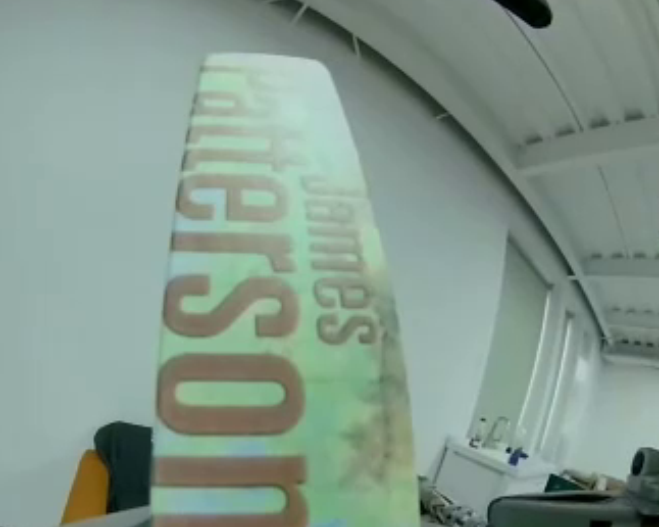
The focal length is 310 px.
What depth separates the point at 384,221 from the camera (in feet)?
4.826

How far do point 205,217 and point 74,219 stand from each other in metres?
0.993

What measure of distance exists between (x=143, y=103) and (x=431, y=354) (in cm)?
166.0

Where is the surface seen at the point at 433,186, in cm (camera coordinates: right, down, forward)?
(55.6, -41.6, 172.5)

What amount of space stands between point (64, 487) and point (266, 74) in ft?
3.876

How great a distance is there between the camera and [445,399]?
1625mm

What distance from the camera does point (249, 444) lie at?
0.052 m

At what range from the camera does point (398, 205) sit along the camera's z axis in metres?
1.542

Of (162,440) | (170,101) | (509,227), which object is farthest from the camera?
(509,227)

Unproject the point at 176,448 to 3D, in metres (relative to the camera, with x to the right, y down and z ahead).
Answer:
(-0.029, 0.035, 0.047)

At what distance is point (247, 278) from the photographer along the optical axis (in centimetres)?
7.3

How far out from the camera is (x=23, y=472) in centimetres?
48.7

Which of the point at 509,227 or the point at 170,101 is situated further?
the point at 509,227

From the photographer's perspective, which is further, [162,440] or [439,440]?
[439,440]

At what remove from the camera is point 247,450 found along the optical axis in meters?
0.051

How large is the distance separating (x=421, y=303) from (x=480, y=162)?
1.159 meters

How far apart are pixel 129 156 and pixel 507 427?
8.007ft

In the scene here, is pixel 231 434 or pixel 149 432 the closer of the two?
pixel 231 434

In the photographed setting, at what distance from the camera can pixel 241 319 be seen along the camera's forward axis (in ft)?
0.218

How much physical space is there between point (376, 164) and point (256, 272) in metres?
1.514

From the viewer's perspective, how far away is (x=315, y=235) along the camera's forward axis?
8.6 cm

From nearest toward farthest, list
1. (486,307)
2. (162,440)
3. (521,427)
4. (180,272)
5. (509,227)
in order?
(162,440)
(180,272)
(486,307)
(509,227)
(521,427)

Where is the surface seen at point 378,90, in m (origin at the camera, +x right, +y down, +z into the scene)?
(0.272, -0.881, 1.601)
